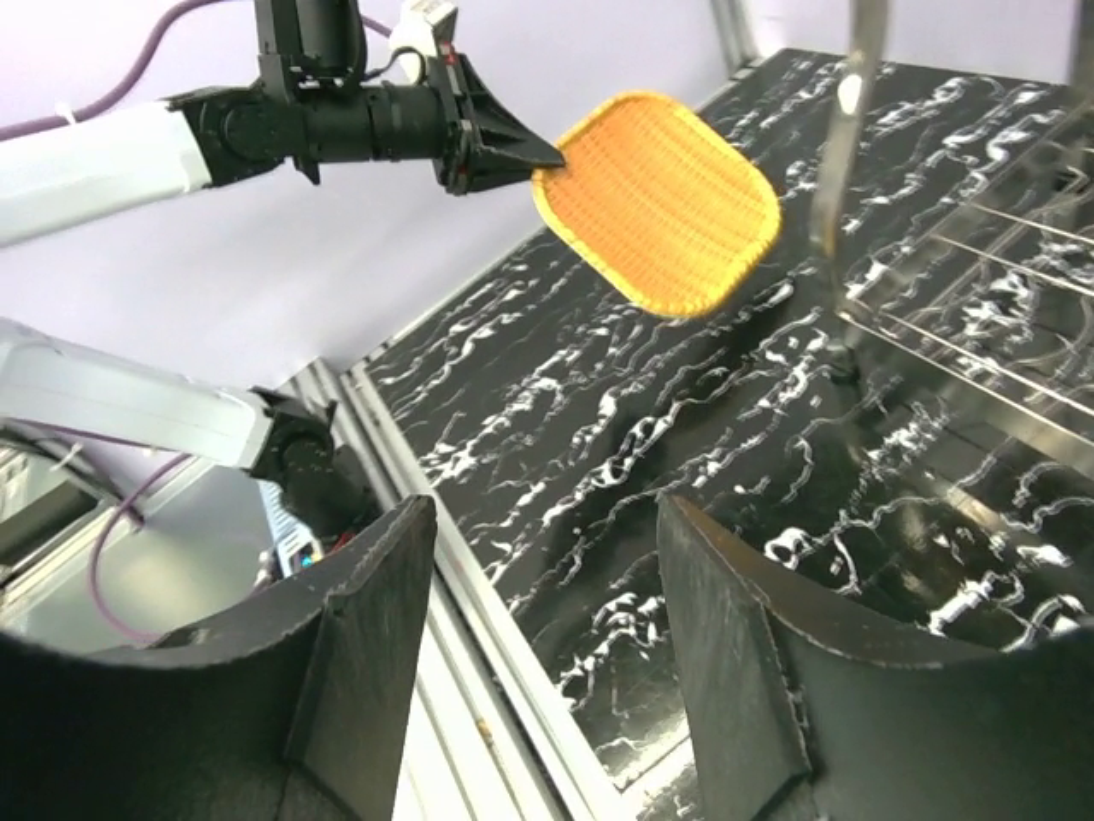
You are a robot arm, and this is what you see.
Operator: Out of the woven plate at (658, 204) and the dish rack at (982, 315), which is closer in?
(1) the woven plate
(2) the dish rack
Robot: (2) the dish rack
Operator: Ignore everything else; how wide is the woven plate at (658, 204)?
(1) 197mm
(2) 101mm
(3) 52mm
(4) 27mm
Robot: (1) 197mm
